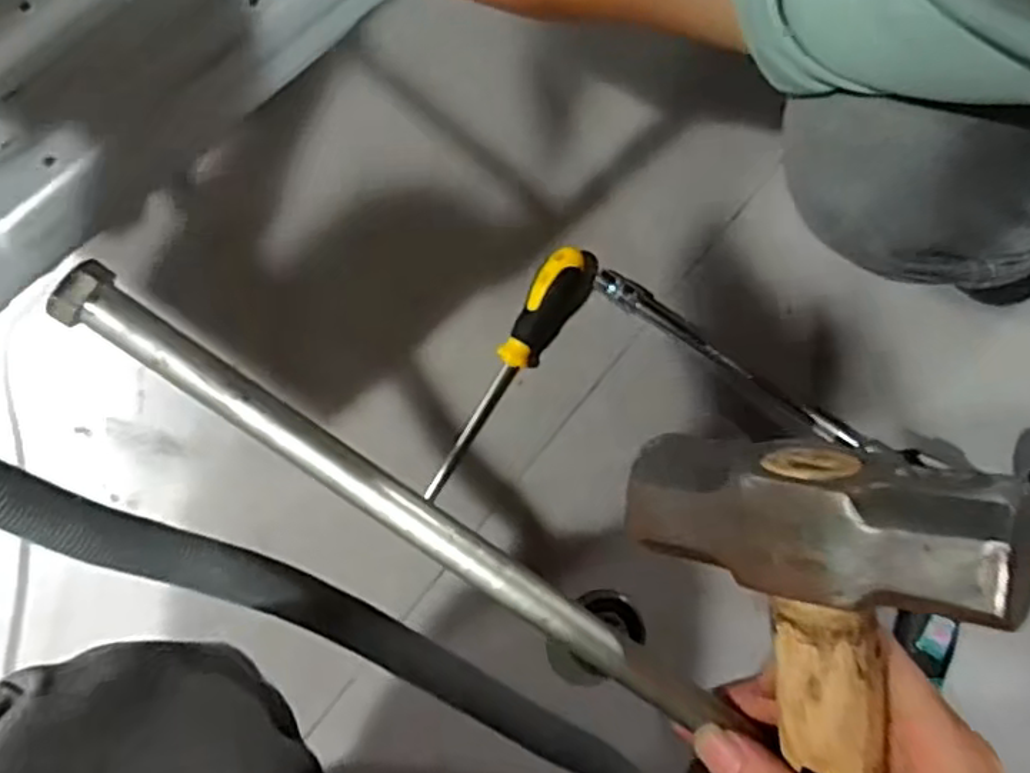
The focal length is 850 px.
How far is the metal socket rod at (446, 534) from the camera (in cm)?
26.2
